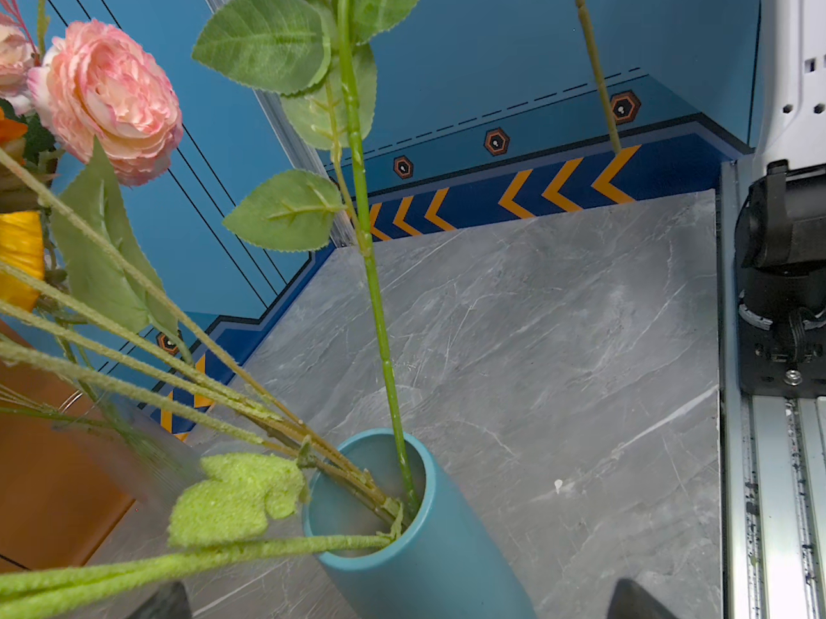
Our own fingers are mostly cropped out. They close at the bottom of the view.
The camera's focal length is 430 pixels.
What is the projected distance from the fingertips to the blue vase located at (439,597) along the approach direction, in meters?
0.075
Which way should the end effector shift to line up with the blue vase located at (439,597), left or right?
right
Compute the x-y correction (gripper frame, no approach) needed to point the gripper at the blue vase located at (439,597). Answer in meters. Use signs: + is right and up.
[0.020, -0.101]
